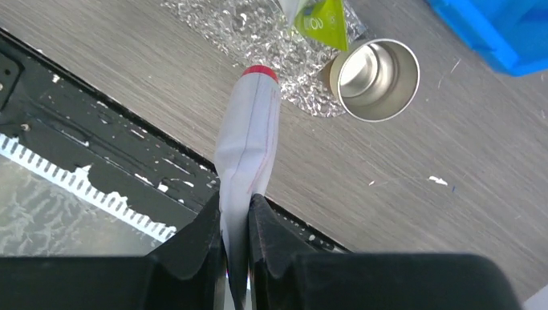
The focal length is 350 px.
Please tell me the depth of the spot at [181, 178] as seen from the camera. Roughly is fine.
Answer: About 44 cm.
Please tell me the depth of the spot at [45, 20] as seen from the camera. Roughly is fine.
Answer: About 35 cm.
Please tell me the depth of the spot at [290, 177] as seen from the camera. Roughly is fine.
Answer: About 45 cm.
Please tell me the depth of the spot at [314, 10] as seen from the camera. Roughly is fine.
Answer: About 28 cm.
